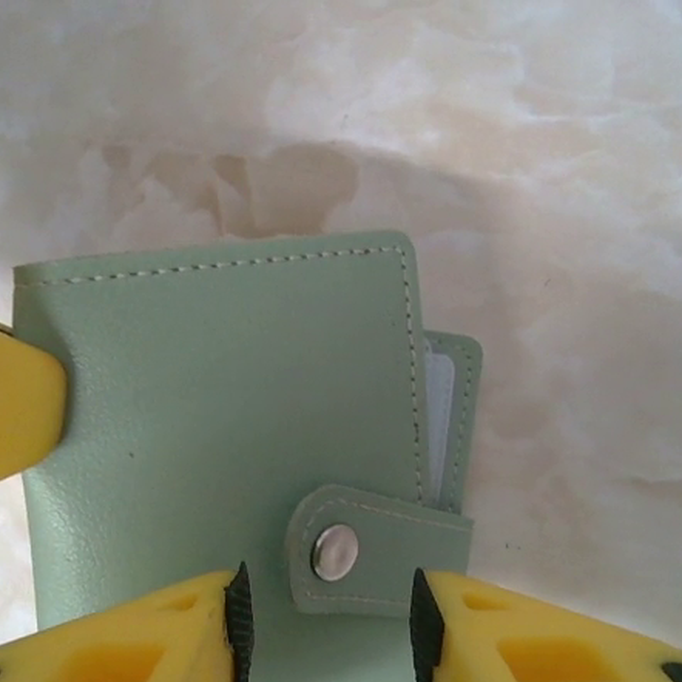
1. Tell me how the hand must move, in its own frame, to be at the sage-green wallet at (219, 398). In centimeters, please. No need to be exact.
2 cm to the left, 3 cm up and 2 cm forward.
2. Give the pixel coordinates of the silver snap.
(335, 551)
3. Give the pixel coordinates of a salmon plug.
I don't see the salmon plug anywhere in the frame.
